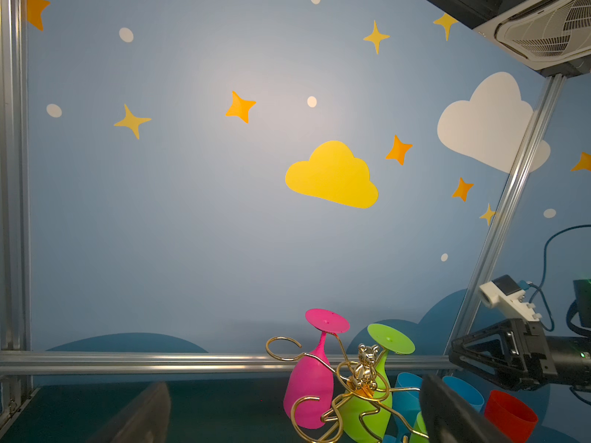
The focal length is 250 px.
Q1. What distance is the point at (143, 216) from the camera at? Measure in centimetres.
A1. About 51.5 centimetres.

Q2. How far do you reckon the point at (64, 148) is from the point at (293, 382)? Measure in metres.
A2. Approximately 0.564 metres.

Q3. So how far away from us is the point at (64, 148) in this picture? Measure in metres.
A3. The point at (64, 148) sits about 0.464 metres away.

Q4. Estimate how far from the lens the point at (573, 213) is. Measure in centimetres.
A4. The point at (573, 213) sits about 66.0 centimetres away.

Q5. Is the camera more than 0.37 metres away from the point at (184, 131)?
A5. Yes.

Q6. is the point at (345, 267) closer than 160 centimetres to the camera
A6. Yes.

